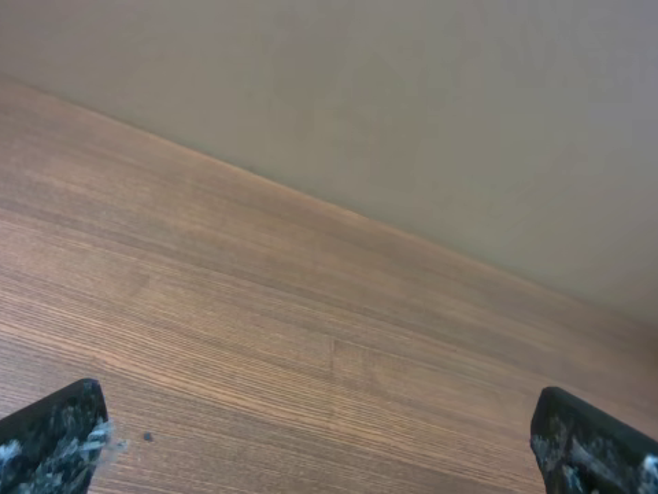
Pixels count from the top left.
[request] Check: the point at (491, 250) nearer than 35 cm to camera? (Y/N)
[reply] N
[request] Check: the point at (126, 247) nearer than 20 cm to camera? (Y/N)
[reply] N
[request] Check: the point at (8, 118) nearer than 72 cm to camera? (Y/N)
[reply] Y
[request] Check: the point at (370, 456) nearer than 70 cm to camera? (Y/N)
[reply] Y
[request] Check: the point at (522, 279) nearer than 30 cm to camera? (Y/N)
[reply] N
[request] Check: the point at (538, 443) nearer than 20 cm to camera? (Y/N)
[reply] Y
